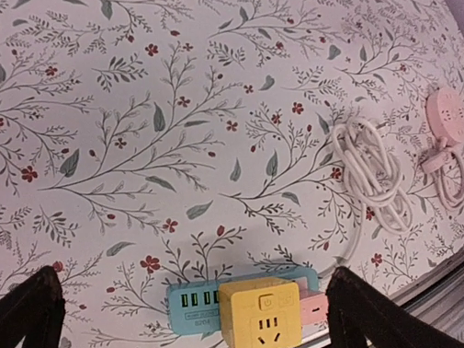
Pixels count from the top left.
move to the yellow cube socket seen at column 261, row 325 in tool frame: 54 mm right, then 148 mm down, then 68 mm forward
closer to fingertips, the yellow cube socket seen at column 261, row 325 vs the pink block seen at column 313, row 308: the yellow cube socket
